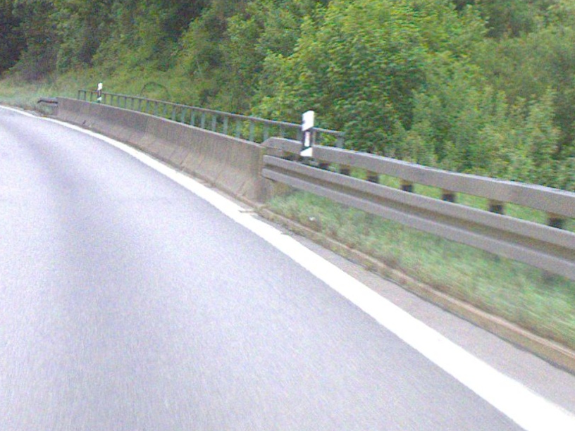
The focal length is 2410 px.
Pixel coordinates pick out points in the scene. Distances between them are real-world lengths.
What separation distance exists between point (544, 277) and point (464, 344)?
2.24 meters

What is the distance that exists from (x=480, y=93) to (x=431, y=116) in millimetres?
2422

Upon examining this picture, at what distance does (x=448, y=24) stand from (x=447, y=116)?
4639 mm

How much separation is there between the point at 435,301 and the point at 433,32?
160ft

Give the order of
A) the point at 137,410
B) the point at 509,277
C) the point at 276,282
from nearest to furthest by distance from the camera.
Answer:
the point at 137,410
the point at 509,277
the point at 276,282

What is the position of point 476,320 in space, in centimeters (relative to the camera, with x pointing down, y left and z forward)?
(75, -137, 1760)

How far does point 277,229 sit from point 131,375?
14118 millimetres

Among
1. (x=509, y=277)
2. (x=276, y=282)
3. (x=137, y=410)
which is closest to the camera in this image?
(x=137, y=410)

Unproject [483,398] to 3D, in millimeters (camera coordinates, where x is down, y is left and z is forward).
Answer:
(961, -1039, 12923)

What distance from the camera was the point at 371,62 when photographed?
66243 millimetres

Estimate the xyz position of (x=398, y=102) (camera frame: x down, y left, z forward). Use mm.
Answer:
(-3068, -3033, 65989)

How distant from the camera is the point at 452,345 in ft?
51.8

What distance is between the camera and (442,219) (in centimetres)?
2116

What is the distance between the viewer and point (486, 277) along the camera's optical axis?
1836 centimetres

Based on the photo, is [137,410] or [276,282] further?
[276,282]

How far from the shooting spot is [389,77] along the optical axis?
6629 centimetres

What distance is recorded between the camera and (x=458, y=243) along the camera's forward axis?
21.3m

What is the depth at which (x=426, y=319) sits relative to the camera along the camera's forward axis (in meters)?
17.6

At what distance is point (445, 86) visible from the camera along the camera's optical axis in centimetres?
6677

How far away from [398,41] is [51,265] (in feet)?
147

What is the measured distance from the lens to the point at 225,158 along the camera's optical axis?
44.2m
